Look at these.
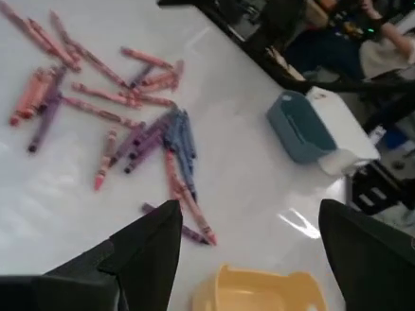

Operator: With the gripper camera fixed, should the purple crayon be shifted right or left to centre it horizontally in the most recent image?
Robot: Right.
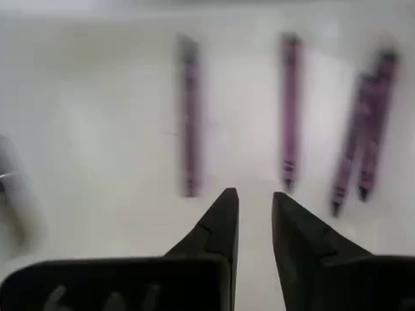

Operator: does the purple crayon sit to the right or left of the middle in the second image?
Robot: Right.
